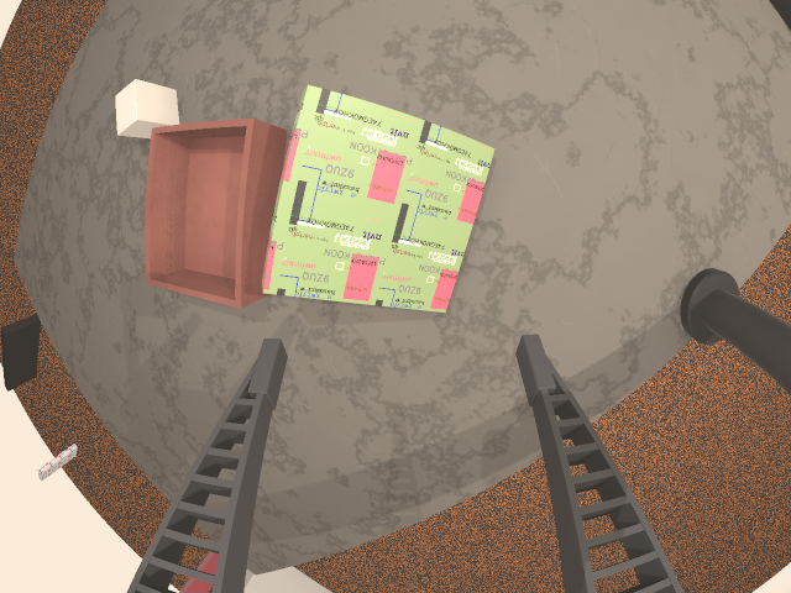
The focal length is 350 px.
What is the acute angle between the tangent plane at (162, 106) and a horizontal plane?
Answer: 90°.
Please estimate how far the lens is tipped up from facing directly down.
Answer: 19°.
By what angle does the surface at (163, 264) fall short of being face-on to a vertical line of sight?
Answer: 90°.
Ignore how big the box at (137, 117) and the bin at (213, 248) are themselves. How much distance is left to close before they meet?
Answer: 2.4 centimeters.
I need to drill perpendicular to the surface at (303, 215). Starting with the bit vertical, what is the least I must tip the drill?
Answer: 34°.
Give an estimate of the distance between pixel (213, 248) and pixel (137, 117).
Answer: 20.1 centimeters.
